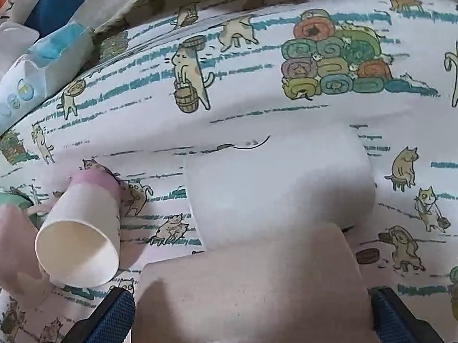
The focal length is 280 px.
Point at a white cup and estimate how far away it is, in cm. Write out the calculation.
Position in the image: (310, 177)
Edges: (189, 203), (371, 170)
Size in pixels = sqrt((371 - 189)^2 + (203 - 170)^2) = 185 px
True size ≈ 10.9 cm
Distance = focal length * true size / size in pixels = 280 * 10.9 / 185 = 16.5 cm
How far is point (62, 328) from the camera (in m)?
0.198
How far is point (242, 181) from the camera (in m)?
0.159
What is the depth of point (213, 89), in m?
0.183
